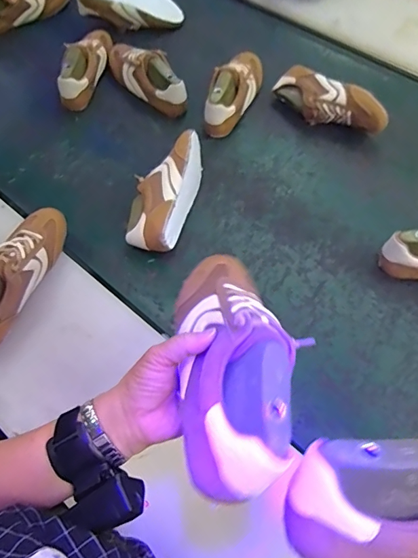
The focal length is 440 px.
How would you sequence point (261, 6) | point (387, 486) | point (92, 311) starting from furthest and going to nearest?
point (261, 6), point (92, 311), point (387, 486)

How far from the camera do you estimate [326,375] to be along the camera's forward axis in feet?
2.211

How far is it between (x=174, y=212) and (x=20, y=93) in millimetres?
558

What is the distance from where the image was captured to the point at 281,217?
0.830 metres

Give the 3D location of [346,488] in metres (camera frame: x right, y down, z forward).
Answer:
(0.090, 0.137, 0.285)

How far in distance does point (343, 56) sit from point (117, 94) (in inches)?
22.44

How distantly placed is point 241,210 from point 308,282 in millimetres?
196

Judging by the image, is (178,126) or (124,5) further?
(124,5)

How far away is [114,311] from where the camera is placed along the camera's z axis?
28.16 inches

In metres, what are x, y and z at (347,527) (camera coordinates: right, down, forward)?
(0.092, 0.164, 0.287)

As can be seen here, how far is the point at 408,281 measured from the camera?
756 millimetres

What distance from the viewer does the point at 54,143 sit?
942 millimetres

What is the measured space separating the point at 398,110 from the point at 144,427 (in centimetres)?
92.7

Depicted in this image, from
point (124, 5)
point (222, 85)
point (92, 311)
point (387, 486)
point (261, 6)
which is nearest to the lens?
point (387, 486)

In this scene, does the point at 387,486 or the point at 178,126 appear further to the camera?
the point at 178,126

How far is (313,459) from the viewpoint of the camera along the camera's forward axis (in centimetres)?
29.9

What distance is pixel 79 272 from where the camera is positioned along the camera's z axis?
2.377 ft

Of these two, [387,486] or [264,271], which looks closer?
[387,486]

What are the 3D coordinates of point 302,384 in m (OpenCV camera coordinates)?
(0.143, 0.162, 0.668)

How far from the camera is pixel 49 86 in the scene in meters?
1.017

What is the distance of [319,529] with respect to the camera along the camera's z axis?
11.64 inches

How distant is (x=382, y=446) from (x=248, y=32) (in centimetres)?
110.8

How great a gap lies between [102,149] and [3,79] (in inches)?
14.28
